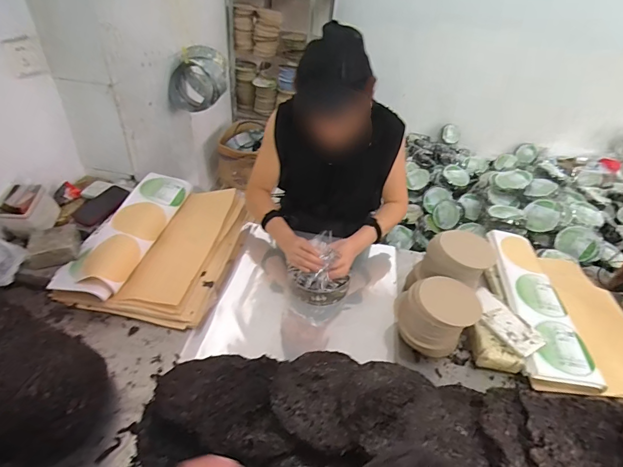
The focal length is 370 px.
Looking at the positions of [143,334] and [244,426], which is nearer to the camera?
[244,426]

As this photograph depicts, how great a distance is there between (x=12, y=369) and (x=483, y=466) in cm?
74.5

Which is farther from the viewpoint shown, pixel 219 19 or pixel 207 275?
pixel 219 19

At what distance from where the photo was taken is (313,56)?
0.761 metres

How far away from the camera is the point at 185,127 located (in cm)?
143.4

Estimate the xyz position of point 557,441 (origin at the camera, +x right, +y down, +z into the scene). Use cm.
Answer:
(43.6, 36.9, 65.1)

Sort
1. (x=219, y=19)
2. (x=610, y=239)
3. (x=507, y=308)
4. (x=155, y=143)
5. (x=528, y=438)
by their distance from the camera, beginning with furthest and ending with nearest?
(x=219, y=19) → (x=610, y=239) → (x=155, y=143) → (x=507, y=308) → (x=528, y=438)

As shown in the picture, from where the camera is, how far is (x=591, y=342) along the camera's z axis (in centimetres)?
96.2

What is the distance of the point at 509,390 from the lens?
72.3 centimetres

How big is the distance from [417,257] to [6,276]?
104.0cm

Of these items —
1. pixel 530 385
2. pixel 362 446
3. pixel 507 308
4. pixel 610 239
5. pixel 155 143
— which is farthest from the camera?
pixel 610 239

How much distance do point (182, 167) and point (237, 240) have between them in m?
0.629

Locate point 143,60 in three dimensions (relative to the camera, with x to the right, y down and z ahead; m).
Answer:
(-0.509, -0.525, 1.113)

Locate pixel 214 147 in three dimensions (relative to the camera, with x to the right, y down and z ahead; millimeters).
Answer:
(-536, -475, 2036)

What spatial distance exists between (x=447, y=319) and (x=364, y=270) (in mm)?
431

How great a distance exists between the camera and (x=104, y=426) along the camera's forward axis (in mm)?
694

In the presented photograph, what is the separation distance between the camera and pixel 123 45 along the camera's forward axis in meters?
1.016

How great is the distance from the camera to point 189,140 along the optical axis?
1.517 metres

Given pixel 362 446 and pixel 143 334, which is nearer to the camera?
pixel 362 446

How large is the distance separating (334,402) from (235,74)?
6.333 feet

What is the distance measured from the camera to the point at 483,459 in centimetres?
61.7

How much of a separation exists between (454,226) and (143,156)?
1.427m

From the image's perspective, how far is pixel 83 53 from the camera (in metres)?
0.895
